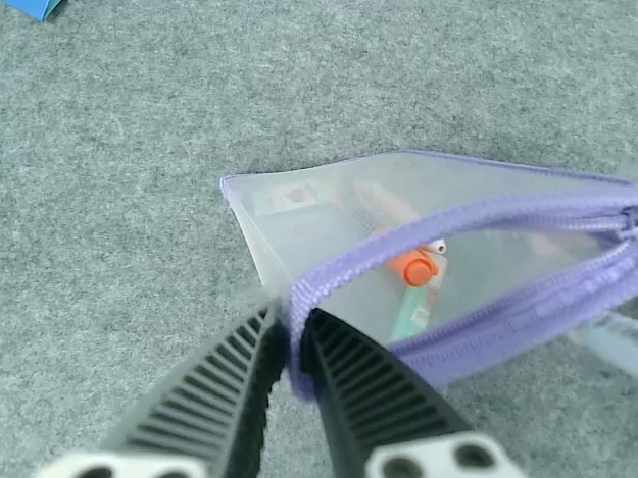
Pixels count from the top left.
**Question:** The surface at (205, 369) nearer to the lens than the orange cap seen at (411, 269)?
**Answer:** Yes

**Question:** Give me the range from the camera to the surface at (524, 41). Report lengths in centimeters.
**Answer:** 34.2 centimeters

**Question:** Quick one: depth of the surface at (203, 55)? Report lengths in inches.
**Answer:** 13.2 inches

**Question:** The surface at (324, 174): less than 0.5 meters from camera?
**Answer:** Yes

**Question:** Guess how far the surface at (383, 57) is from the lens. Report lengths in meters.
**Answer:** 0.337 meters

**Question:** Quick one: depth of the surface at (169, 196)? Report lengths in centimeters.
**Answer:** 31.3 centimeters

